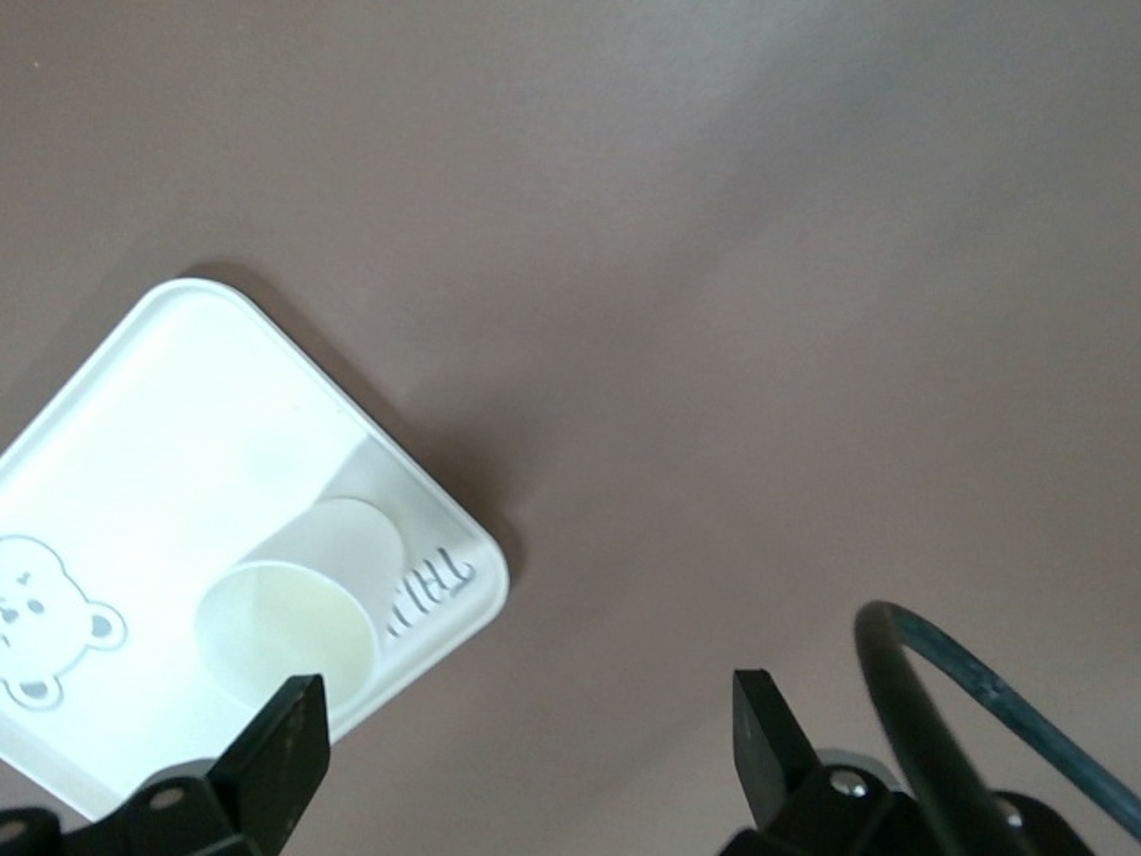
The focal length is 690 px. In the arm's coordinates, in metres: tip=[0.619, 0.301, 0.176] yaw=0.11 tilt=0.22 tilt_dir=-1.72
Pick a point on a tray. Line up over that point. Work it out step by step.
Tray: pixel (200, 432)
Going straight down, the gripper lands at: (568, 436)
Error right in the image ~ -0.178 m
Error up in the image ~ 0.004 m
Image right, in the arm's axes = (cos(yaw), sin(yaw)) = (cos(0.11), sin(0.11)) = (0.994, 0.110)
Image up, in the arm's axes = (-sin(yaw), cos(yaw)) = (-0.110, 0.994)
Move = error right * image right + error up * image up = -0.178 * (0.994, 0.110) + 0.004 * (-0.110, 0.994) = (-0.177, -0.016) m
New position = tip + move = (0.619, 0.301) + (-0.177, -0.016) = (0.442, 0.285) m
Length of the move = sqrt((-0.177)**2 + (-0.016)**2) = 0.178 m
Lined up already (within 0.02 m)? 0.178 >= 0.02, so no
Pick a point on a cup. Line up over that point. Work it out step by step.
Cup: pixel (295, 596)
Going straight down, the gripper lands at: (568, 436)
Error right in the image ~ -0.122 m
Error up in the image ~ -0.061 m
Image right, in the arm's axes = (cos(yaw), sin(yaw)) = (cos(0.11), sin(0.11)) = (0.994, 0.110)
Image up, in the arm's axes = (-sin(yaw), cos(yaw)) = (-0.110, 0.994)
Move = error right * image right + error up * image up = -0.122 * (0.994, 0.110) + (-0.061) * (-0.110, 0.994) = (-0.115, -0.074) m
New position = tip + move = (0.619, 0.301) + (-0.115, -0.074) = (0.504, 0.227) m
Length of the move = sqrt((-0.115)**2 + (-0.074)**2) = 0.137 m
Lined up already (within 0.02 m)? 0.137 >= 0.02, so no
